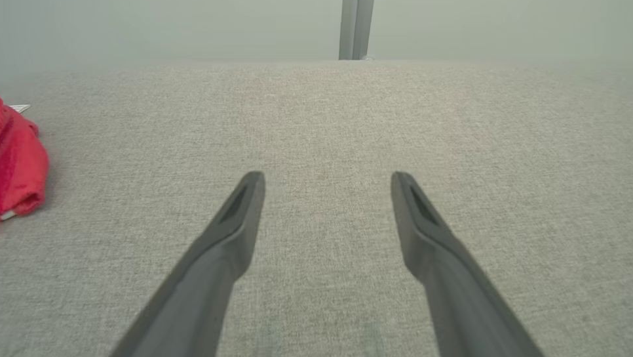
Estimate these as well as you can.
### Depth reading at point (376, 155)? Answer in inches. Round it.
9

### Depth reading at point (274, 183)? Answer in inches. Round it.
9

### Depth reading at point (309, 247)? Answer in inches. Round it.
7

